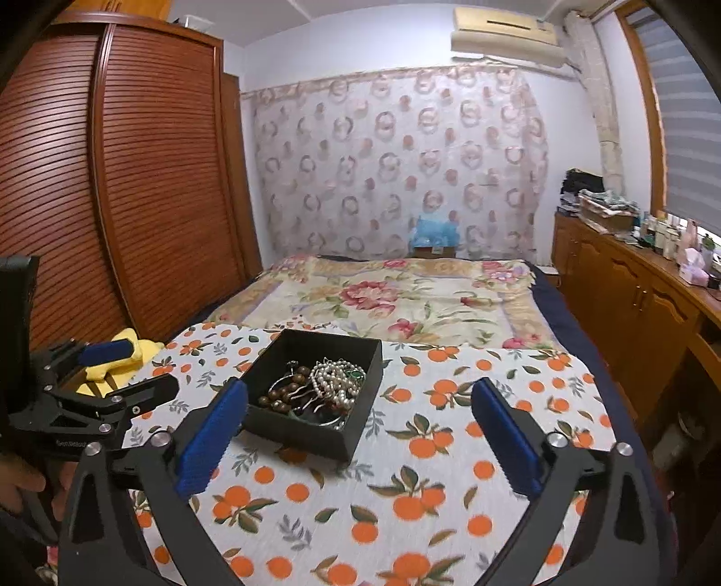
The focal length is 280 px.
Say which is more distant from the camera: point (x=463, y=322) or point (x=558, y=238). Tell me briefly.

From the camera's viewpoint, the farther of point (x=463, y=322) and point (x=558, y=238) is point (x=558, y=238).

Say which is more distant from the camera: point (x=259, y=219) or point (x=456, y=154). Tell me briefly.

From the camera's viewpoint, the farther of point (x=259, y=219) and point (x=456, y=154) is point (x=259, y=219).

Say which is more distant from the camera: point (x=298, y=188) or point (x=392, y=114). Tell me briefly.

From the camera's viewpoint, the farther of point (x=298, y=188) and point (x=392, y=114) is point (x=298, y=188).

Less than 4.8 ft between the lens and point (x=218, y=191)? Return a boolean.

True

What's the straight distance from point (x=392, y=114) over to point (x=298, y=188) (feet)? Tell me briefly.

Point (x=392, y=114) and point (x=298, y=188) sit about 3.1 ft from each other.

